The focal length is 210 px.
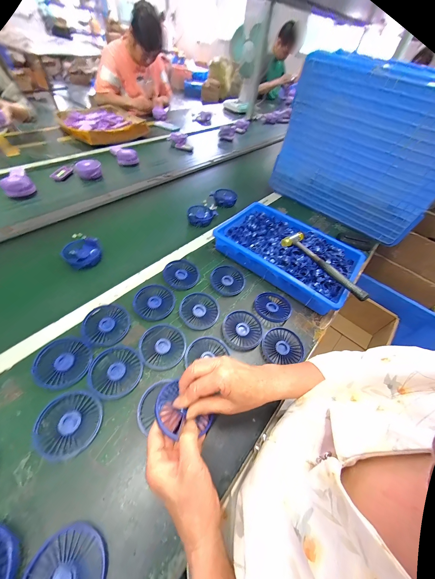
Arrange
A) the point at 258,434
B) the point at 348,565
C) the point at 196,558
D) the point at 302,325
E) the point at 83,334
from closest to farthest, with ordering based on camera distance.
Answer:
the point at 348,565 < the point at 196,558 < the point at 258,434 < the point at 83,334 < the point at 302,325

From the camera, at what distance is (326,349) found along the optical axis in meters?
0.94

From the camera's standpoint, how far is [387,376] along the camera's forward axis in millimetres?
241

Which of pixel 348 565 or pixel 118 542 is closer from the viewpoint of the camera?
pixel 348 565

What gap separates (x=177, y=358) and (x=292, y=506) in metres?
0.28

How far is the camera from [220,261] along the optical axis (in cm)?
59.8

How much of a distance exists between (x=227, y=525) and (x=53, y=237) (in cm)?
91.2

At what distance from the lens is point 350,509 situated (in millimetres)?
161

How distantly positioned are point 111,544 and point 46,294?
0.78 metres

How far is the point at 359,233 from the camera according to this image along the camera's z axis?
0.77 m

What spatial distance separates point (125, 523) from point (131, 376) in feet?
0.61

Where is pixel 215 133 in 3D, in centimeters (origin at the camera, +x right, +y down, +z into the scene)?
(-1.4, -88.7, 122.1)

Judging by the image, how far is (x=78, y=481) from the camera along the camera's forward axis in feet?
0.97

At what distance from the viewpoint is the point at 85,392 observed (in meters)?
0.35

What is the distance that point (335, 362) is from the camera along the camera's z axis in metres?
0.34

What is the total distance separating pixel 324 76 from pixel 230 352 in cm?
80.2

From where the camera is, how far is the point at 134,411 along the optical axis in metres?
0.36

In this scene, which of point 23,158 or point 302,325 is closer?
point 302,325

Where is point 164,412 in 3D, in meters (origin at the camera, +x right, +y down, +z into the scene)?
(-0.076, 0.176, 0.308)

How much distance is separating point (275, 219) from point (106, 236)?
0.64 m

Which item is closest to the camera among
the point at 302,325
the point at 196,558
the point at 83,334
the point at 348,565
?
the point at 348,565

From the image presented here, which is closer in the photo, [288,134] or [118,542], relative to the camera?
[118,542]

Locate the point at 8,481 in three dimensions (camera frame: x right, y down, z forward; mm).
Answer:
(-285, 262, 292)
